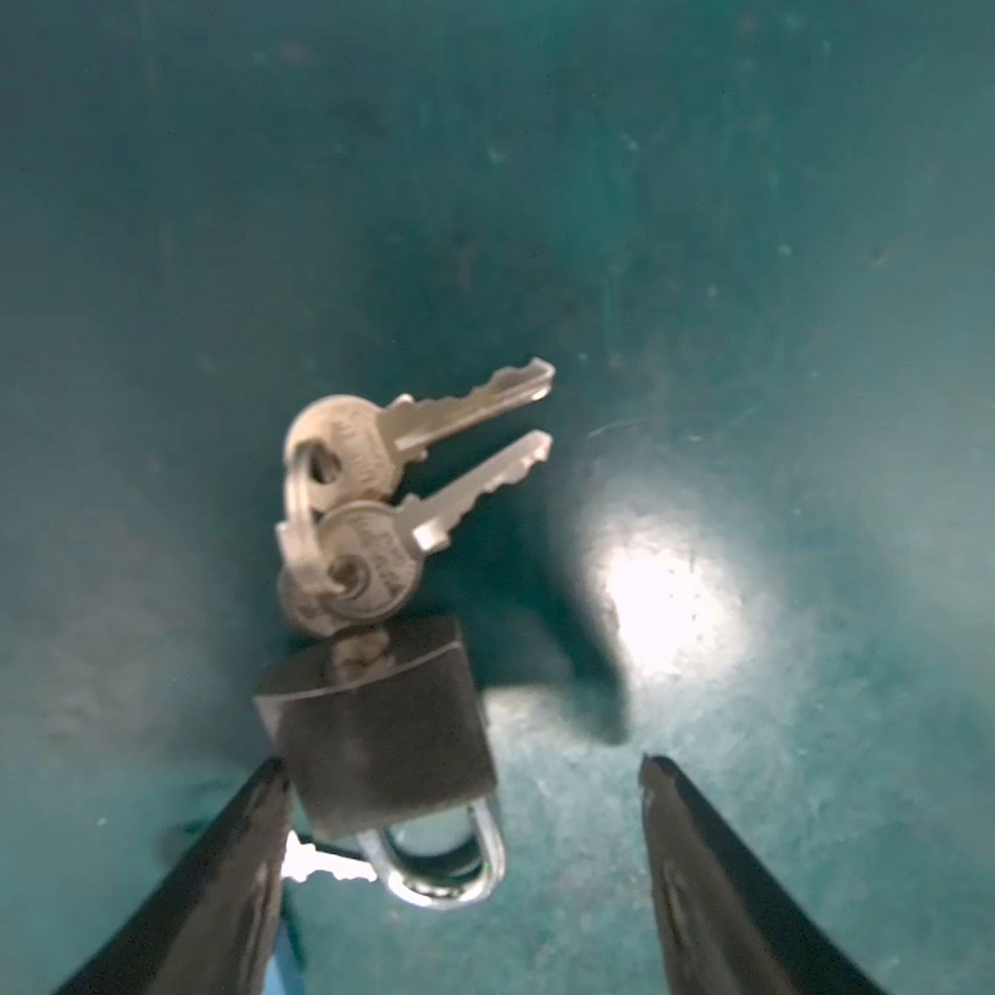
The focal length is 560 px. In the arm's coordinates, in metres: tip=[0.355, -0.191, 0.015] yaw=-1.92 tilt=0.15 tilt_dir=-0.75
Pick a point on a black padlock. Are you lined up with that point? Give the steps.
Black padlock: at (378, 732)
Going straight down, the gripper lands at: (457, 800)
Error right in the picture: about -0.012 m
Error up in the picture: about 0.017 m
Picture right, in the arm's axes = (cos(yaw), sin(yaw)) = (cos(-1.92), sin(-1.92)) = (-0.342, -0.940)
Picture up, in the arm's axes = (-sin(yaw), cos(yaw)) = (0.940, -0.342)
Move = error right * picture right + error up * picture up = -0.012 * (-0.342, -0.940) + 0.017 * (0.940, -0.342) = (0.020, 0.005) m
Target = tip + move = (0.355, -0.191) + (0.020, 0.005) = (0.375, -0.186) m
Length of the move = sqrt(0.020^2 + 0.005^2) = 0.021 m
Lined up (within 0.02 m)? 0.021 >= 0.02, so no
